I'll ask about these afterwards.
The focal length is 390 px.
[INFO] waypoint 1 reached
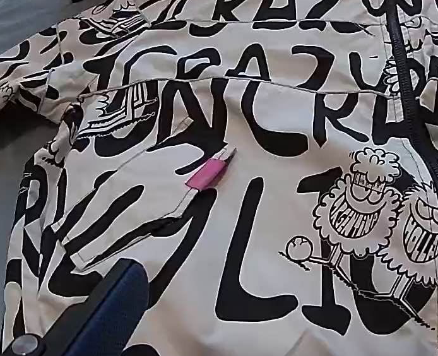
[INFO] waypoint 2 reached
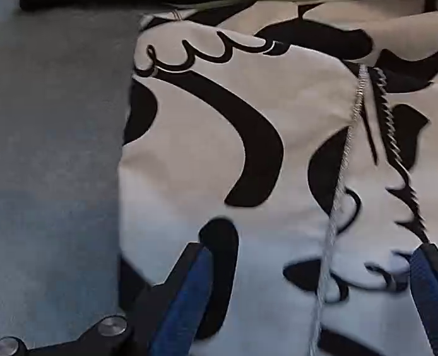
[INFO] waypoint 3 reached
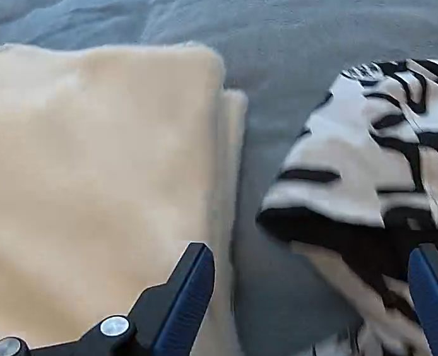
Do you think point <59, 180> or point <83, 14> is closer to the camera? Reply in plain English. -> Point <59, 180>, it seems.
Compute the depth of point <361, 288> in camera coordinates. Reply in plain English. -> Point <361, 288> sits about 231 mm away.
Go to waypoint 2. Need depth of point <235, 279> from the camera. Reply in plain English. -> Somewhere near 116 mm.
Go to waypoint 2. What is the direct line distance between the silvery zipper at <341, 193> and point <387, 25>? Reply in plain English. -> I get 79 mm.
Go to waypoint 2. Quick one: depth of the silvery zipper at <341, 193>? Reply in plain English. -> Its depth is about 123 mm.
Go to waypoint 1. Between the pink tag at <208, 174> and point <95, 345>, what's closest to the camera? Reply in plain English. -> Pretty sure it's point <95, 345>.
